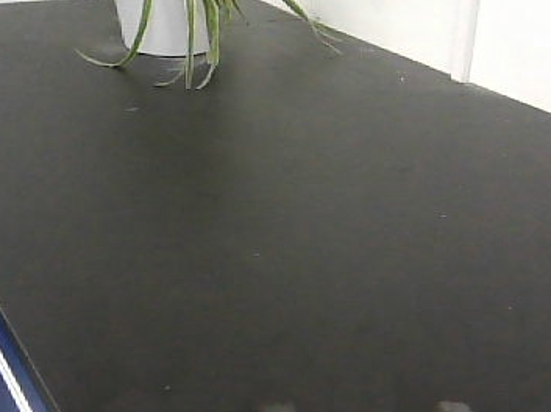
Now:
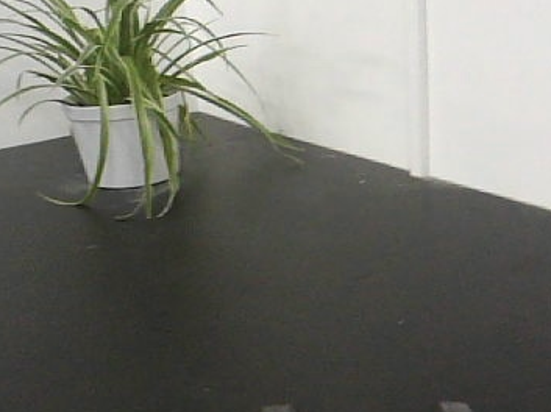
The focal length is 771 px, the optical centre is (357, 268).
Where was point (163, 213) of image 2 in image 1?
[202, 85]
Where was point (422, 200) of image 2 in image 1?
[462, 104]
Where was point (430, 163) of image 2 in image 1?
[471, 68]
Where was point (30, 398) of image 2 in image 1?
[78, 243]
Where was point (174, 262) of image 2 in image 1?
[214, 134]
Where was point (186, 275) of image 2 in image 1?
[226, 148]
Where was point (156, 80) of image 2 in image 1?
out of view
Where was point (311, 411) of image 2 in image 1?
[351, 287]
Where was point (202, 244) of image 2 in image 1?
[241, 120]
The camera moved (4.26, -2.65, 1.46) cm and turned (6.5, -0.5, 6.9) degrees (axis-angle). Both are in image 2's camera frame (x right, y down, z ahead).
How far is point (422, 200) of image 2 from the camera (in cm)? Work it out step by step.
Match in image 1: (462, 104)
Lens distortion: small
Without the rotation = (462, 104) rotated by (-6.5, 0.5, -6.9) degrees = (452, 182)
Parallax in x = 452 - 422 = 30 px
Pixels from centre = 452 - 357 = 95 px
Depth = (focal length * move right - pixels from centre * move ahead) / parallax = (771 * 4.26 - 95 * 1.46) / 30 = (3284.46 - 138.7) / 30 = 3145.76 / 30 = 104.9 cm
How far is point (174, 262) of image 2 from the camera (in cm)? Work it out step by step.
Match in image 1: (214, 134)
Lens distortion: small
Without the rotation = (214, 134) rotated by (-6.5, 0.5, -6.9) degrees = (213, 240)
Parallax in x = 213 - 174 = 39 px
Pixels from centre = 213 - 357 = -144 px
Depth = (focal length * move right - pixels from centre * move ahead) / parallax = (771 * 4.26 - (-144) * 1.46) / 39 = (3284.46 - (-210.24)) / 39 = 3494.7 / 39 = 89.6 cm
